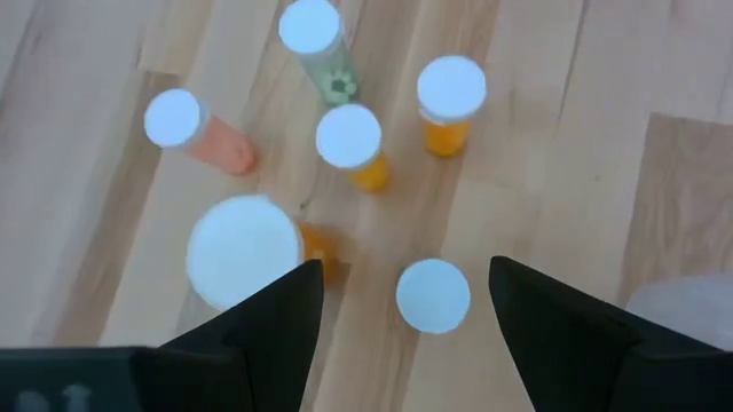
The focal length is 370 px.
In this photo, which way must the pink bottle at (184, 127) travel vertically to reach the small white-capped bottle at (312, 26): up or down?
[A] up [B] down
A

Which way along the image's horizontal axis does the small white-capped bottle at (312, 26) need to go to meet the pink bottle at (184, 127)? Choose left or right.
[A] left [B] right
A

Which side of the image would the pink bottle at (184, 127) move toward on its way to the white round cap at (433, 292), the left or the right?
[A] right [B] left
A

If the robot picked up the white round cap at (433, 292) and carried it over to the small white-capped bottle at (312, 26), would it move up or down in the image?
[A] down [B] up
B

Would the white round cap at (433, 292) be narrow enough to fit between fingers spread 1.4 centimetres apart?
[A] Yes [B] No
B

